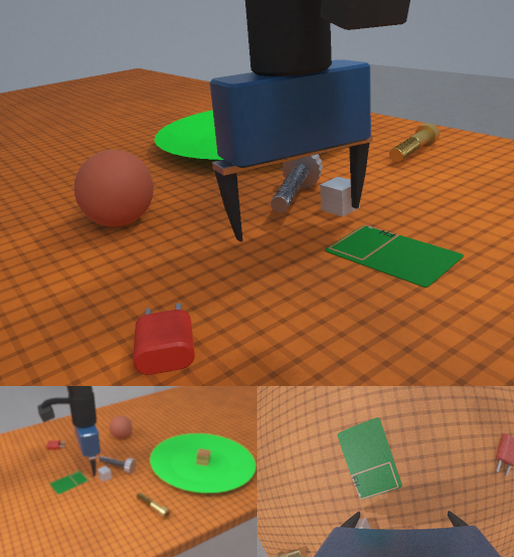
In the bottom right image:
Prompt: Where does the card sit laterally compared with the fingertips?
Response: About 3.9 centimeters left.

